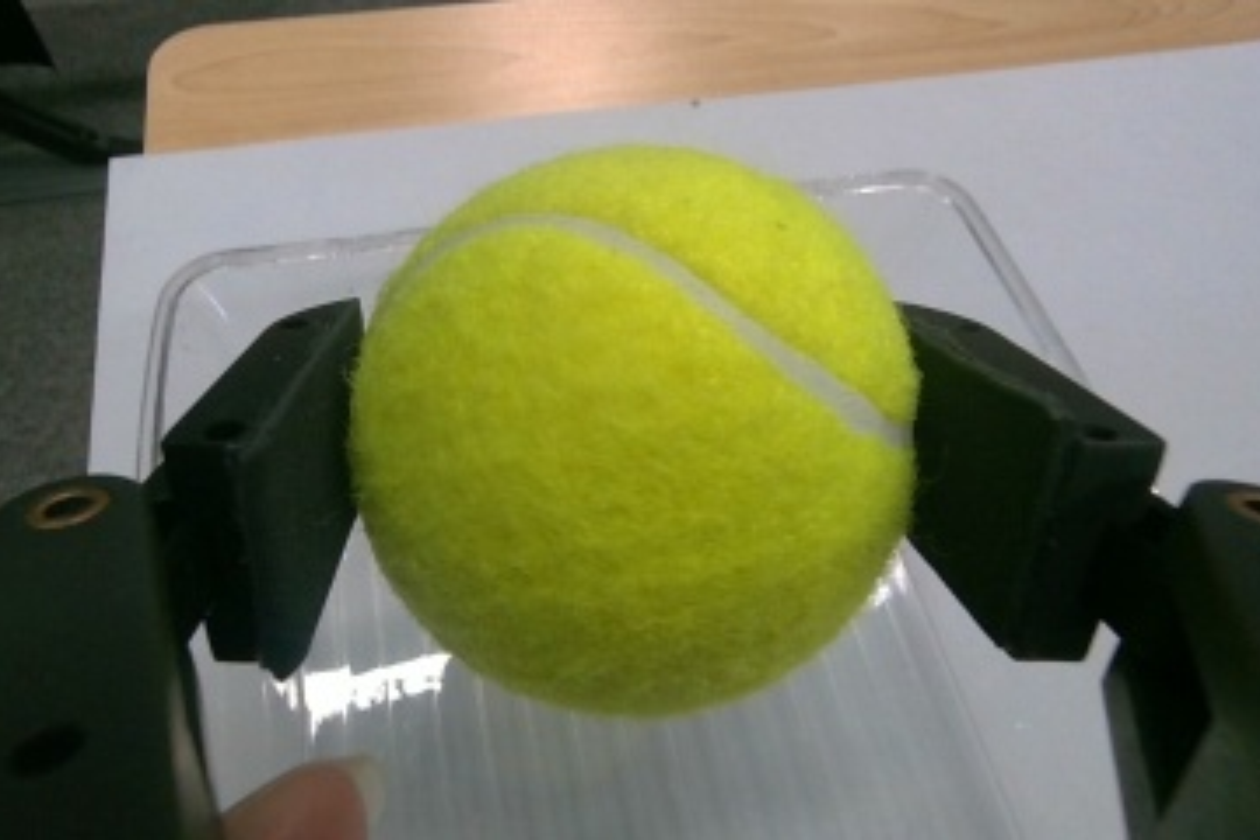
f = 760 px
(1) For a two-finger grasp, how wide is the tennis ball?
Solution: ~7 cm
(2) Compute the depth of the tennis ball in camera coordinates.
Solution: ~8 cm
